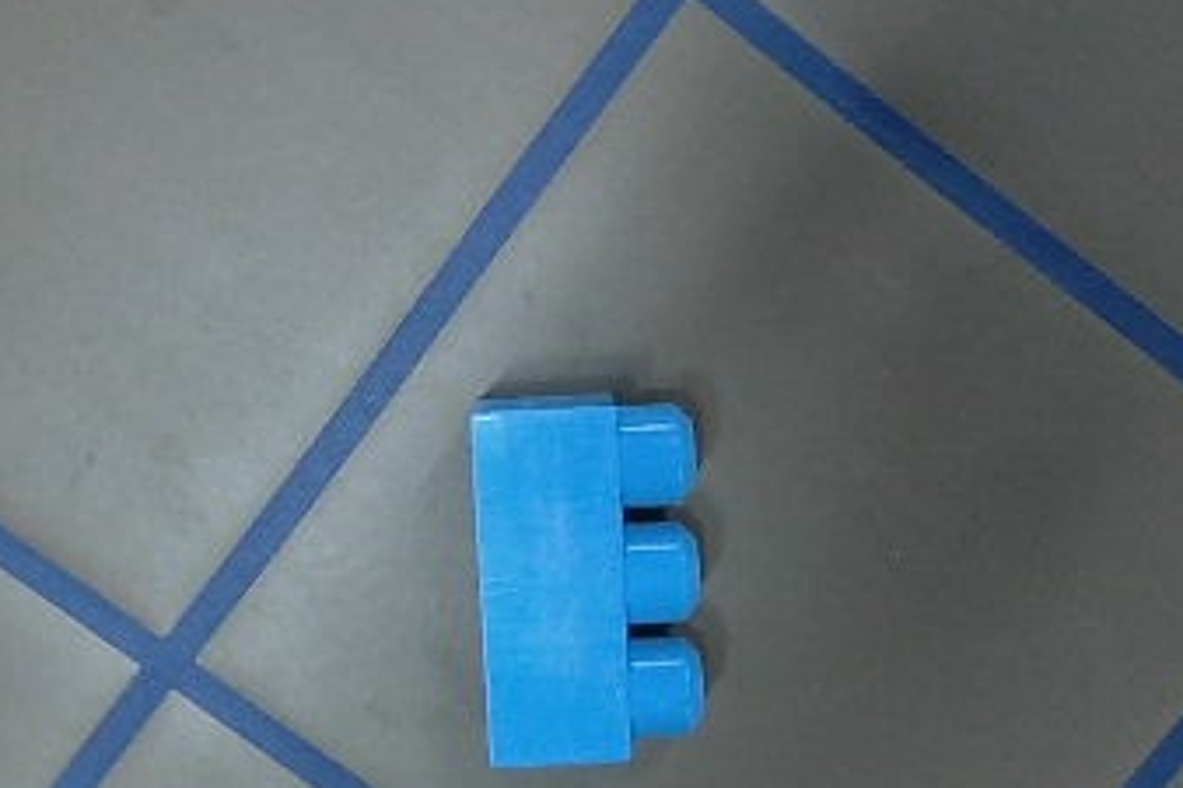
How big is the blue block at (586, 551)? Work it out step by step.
Real size: about 9.6 cm
Edge pixels: (582, 397), (593, 761)
Apparent size = sqrt((593 - 582)^2 + (761 - 397)^2) = 364 px
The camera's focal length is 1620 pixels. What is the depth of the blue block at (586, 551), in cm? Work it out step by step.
Depth = focal length * real size / apparent size = 1620 * 9.6 / 364 = 42.7 cm
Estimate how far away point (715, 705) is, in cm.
45.8
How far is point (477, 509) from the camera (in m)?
0.42
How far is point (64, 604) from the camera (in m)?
0.45
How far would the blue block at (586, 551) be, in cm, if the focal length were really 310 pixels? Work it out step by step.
Depth = focal length * real size / apparent size = 310 * 9.6 / 364 = 8.2 cm
